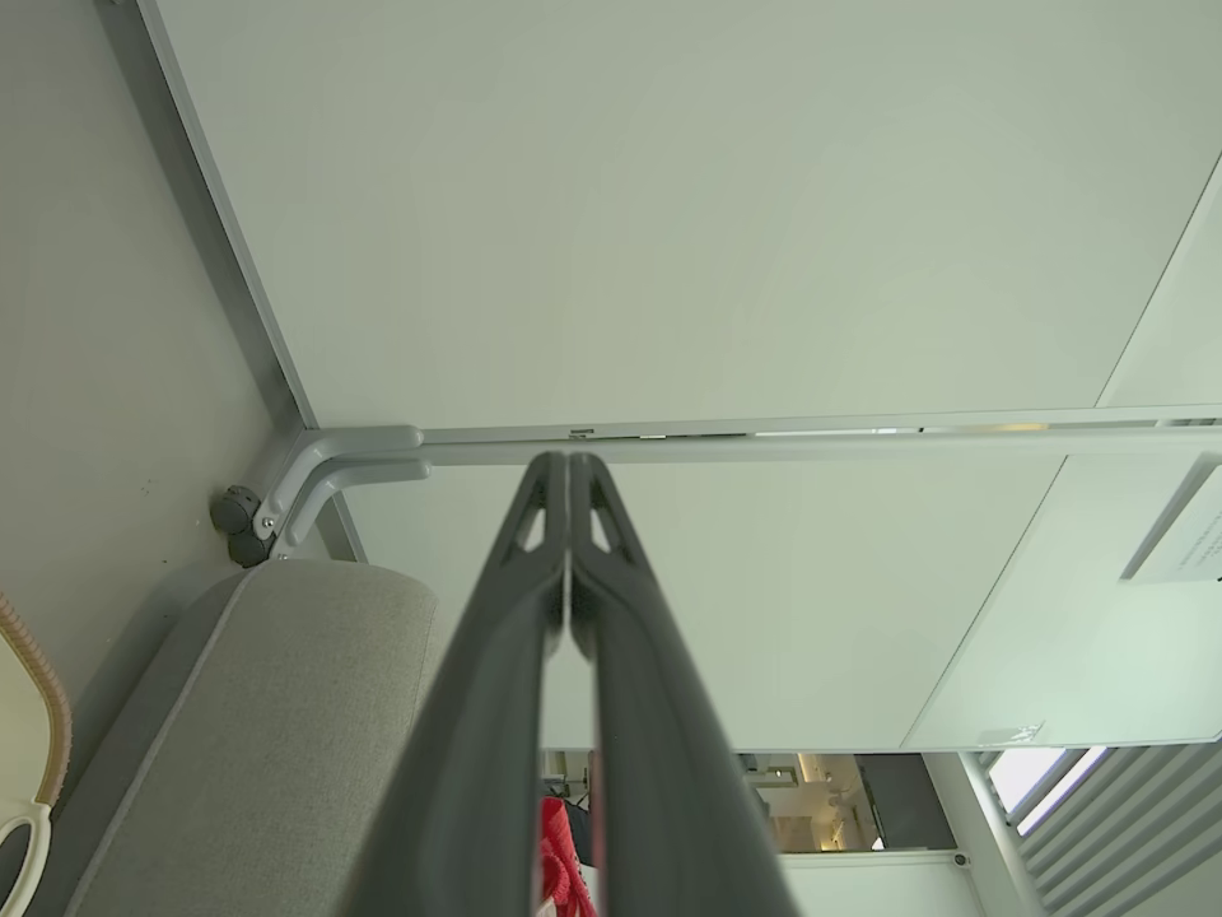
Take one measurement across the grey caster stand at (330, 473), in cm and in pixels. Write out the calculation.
Actual size ≈ 29.5 cm
Edges: (225, 533), (413, 427)
Size in the image = √((413 - 225)² + (533 - 427)²) = 216 px
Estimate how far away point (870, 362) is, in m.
0.842
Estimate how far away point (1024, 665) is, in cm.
126.4
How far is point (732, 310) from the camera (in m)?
0.804
